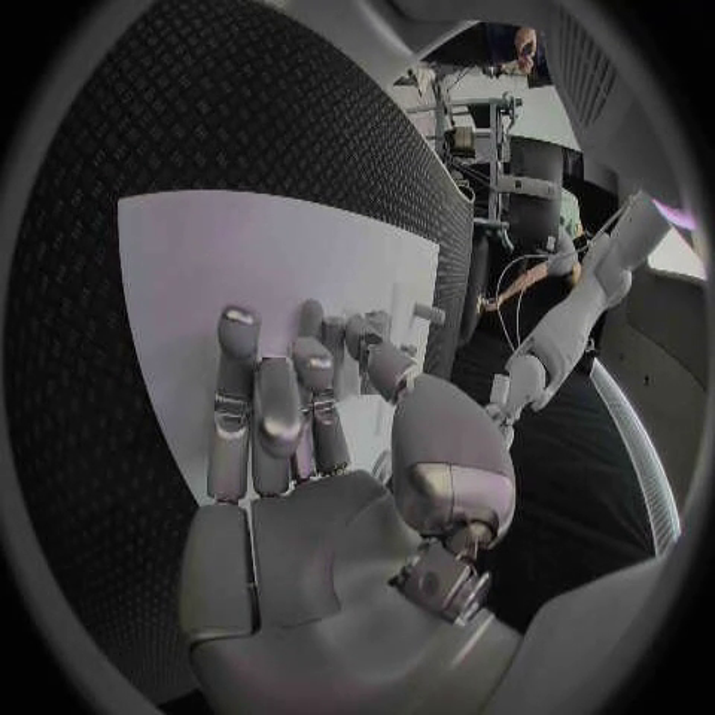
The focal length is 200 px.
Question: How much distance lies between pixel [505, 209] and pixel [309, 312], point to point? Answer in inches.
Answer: Around 54 inches, point to point.

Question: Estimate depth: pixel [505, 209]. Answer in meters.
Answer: The depth is 0.87 meters.

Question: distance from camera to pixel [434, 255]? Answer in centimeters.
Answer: About 31 centimeters.

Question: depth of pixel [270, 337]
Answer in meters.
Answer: Depth: 0.12 meters.

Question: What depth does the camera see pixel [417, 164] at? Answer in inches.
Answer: Around 8 inches.

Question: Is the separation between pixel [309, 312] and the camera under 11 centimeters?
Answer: no

